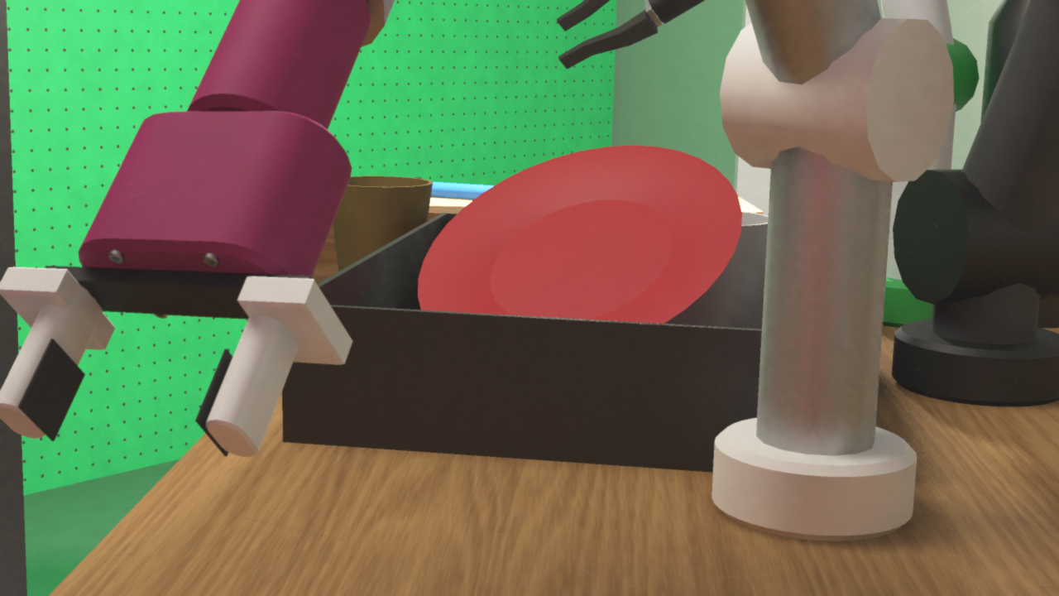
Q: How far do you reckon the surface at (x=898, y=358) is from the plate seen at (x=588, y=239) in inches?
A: roughly 8.3 inches
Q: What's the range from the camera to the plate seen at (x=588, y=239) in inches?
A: roughly 38.3 inches
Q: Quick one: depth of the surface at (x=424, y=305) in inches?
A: roughly 37.5 inches
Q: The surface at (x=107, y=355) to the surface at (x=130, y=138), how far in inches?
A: roughly 21.2 inches
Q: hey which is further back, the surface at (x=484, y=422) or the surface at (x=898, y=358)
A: the surface at (x=898, y=358)
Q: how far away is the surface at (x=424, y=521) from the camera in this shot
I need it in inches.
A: roughly 27.0 inches
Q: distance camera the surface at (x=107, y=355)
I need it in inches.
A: roughly 147.6 inches
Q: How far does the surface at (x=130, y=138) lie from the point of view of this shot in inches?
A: roughly 146.1 inches
